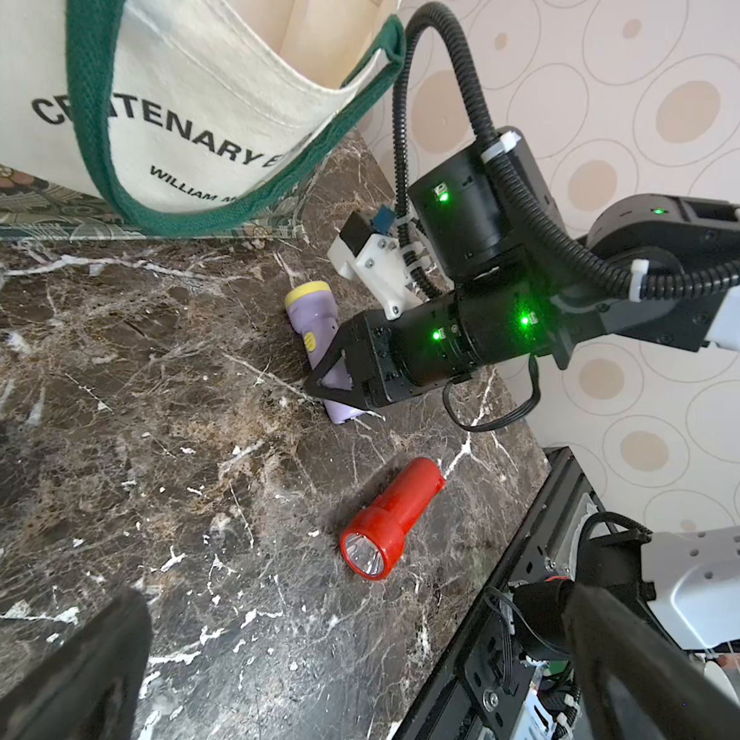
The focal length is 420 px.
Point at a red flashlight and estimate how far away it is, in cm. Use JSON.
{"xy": [373, 536], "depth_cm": 31.3}
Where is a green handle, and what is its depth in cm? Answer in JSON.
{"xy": [85, 53], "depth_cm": 15.0}
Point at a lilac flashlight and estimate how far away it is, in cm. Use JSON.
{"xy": [311, 304], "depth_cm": 38.2}
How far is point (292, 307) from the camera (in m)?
0.389
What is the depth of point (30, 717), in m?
0.062
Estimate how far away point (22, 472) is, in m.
0.234
